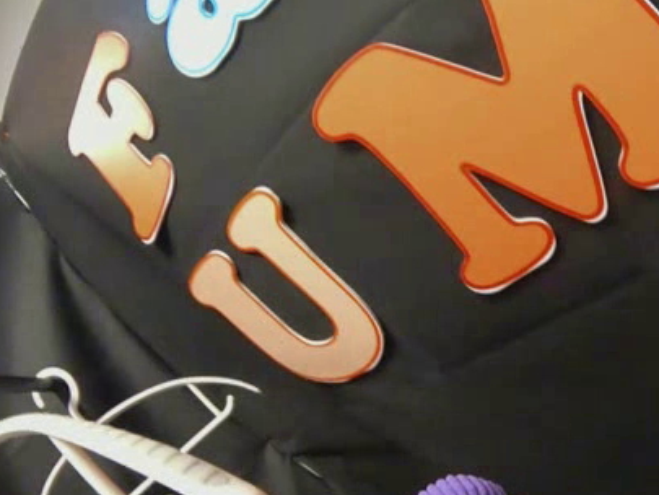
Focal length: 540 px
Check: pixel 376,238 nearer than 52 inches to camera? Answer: Yes.
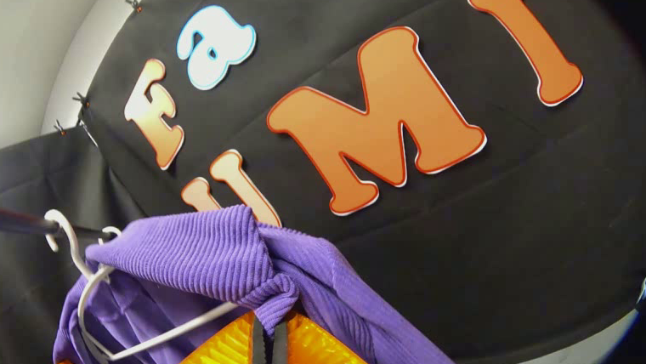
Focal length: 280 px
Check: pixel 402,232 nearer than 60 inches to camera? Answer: Yes.
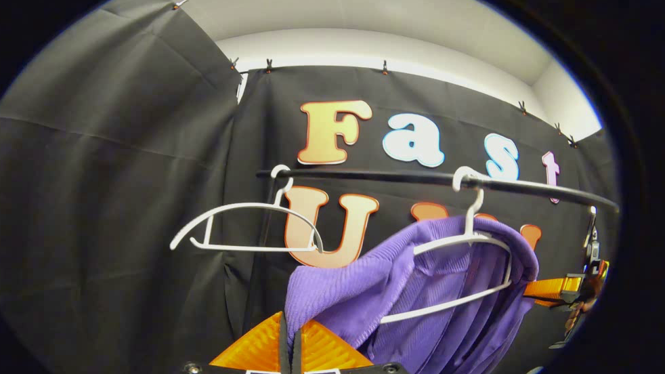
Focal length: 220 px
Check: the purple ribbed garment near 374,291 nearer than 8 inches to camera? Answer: Yes.
